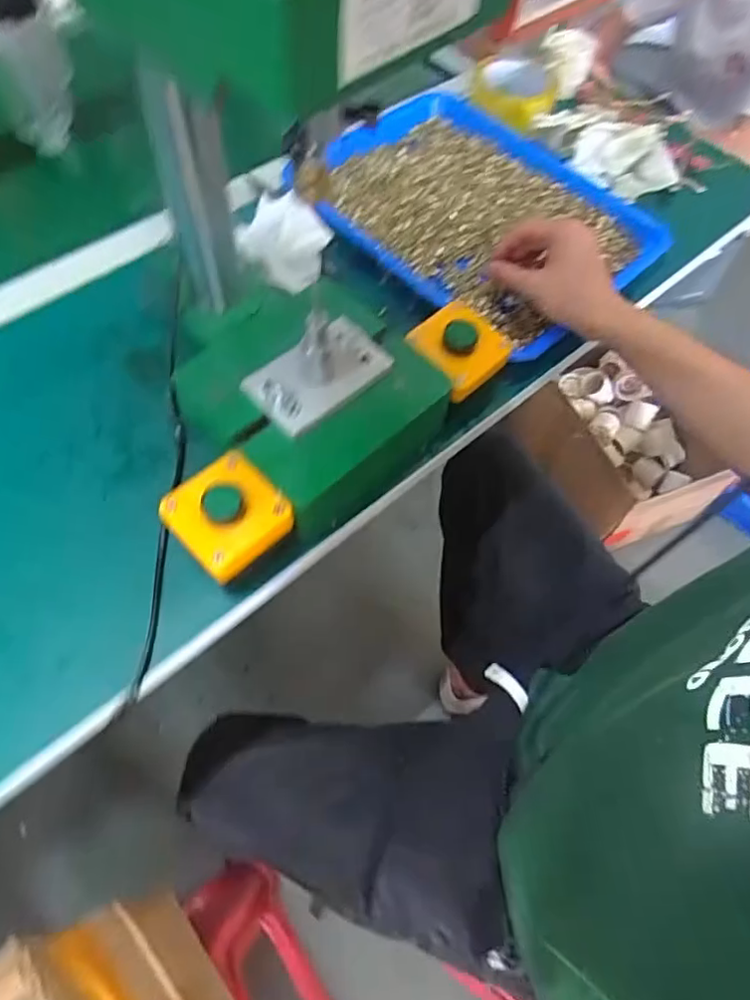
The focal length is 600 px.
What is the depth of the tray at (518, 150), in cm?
59.8
